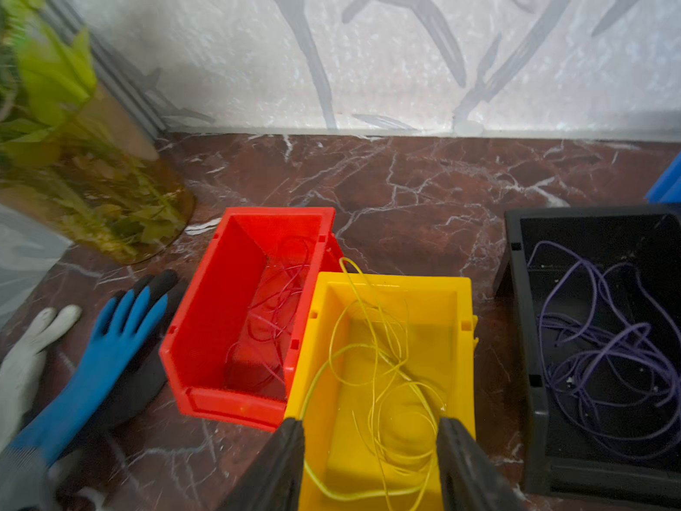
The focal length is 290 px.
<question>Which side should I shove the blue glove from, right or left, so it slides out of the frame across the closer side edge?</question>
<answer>right</answer>
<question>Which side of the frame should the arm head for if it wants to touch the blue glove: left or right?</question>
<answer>left</answer>
